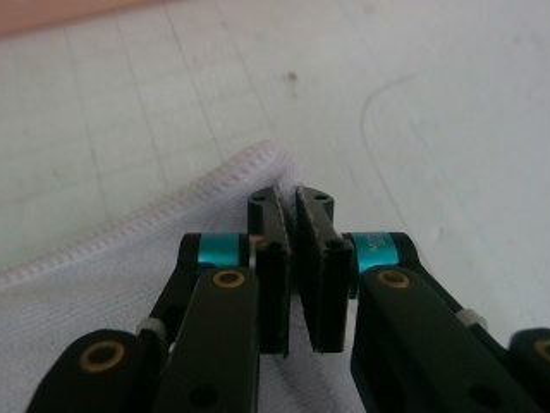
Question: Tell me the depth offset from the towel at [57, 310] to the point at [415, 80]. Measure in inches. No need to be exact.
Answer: 3

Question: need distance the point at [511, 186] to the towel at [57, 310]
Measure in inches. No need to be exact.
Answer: 7

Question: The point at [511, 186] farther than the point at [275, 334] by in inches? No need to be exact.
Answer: 3

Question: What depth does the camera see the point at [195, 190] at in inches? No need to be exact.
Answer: 5

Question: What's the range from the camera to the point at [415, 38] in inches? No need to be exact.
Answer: 7

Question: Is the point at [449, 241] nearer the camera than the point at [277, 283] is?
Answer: no

